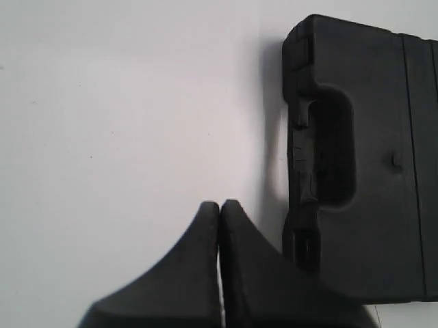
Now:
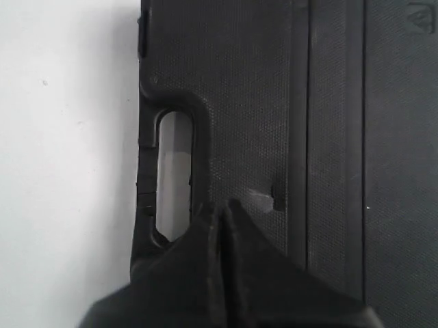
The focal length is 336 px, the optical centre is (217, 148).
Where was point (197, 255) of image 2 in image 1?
on the gripper
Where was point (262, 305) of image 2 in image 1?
on the gripper
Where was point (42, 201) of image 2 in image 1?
out of view
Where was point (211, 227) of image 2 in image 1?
on the gripper
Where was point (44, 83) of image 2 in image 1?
out of view
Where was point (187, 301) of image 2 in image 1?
on the gripper
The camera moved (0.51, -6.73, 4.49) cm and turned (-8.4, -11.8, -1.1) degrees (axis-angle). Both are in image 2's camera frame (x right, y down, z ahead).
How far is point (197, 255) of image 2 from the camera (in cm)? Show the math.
In image 1: it moves with the camera, so can't triangulate
Depth by eye ≈ 8.0 cm
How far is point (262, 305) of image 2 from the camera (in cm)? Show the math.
In image 1: it moves with the camera, so can't triangulate
Depth by eye ≈ 5.6 cm
